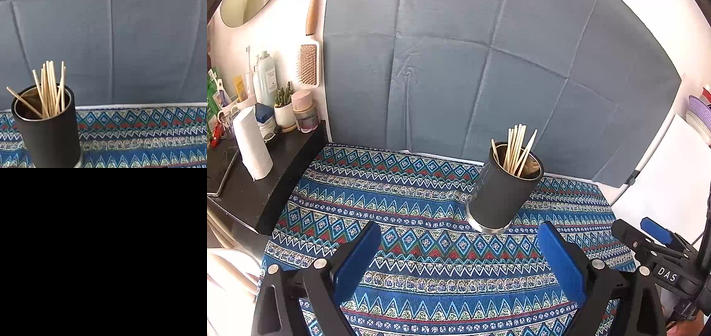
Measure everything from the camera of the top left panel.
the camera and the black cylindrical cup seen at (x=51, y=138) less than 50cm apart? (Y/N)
Y
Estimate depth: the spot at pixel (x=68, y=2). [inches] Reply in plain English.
Along the camera's viewing axis, the spot at pixel (x=68, y=2) is 15in out.
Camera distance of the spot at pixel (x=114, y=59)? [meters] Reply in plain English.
Relative to the camera, the spot at pixel (x=114, y=59) sits at a depth of 0.46m.
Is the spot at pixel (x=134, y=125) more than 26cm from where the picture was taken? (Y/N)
Y
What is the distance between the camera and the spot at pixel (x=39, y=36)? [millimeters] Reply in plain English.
The estimated depth of the spot at pixel (x=39, y=36) from the camera is 416mm.
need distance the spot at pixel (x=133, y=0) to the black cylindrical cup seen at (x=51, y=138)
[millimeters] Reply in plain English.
The vector from the spot at pixel (x=133, y=0) to the black cylindrical cup seen at (x=51, y=138) has a length of 325mm.
